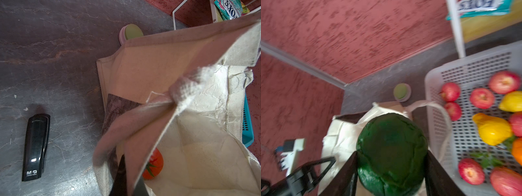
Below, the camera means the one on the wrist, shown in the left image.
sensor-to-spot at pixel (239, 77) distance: 221 mm
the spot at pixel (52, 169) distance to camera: 222 mm
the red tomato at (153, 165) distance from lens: 262 mm
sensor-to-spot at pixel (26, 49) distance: 224 mm
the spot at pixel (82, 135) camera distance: 258 mm
